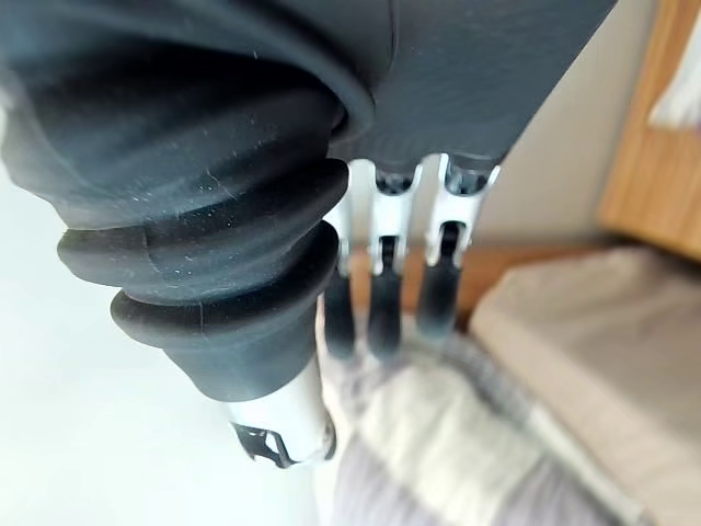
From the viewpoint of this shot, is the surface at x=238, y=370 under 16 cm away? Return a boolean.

True

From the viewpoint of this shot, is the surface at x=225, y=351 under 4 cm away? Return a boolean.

False

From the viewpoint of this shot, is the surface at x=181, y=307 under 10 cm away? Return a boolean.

True

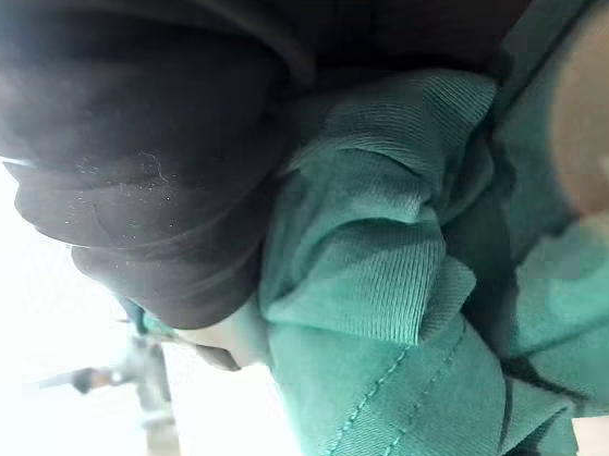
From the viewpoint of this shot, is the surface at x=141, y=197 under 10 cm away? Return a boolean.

True

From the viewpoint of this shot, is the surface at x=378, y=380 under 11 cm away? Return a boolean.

True

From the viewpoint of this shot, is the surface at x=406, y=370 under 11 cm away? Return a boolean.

True

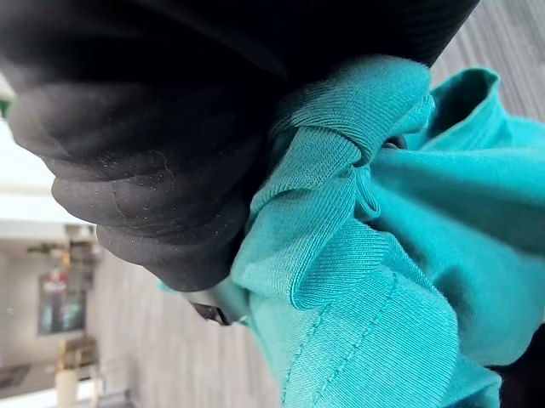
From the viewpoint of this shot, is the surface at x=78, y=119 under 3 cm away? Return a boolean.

False

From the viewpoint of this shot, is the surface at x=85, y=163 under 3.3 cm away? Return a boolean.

False

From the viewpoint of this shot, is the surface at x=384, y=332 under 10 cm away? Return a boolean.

True

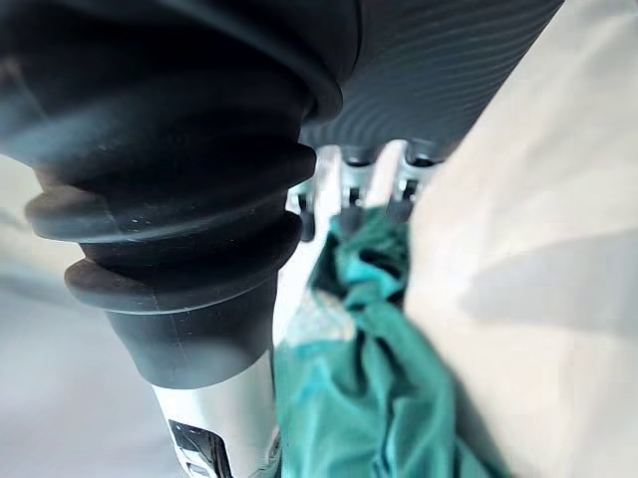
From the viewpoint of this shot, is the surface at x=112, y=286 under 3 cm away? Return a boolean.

False

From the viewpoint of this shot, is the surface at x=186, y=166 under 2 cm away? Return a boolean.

False

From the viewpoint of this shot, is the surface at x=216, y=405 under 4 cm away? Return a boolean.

False

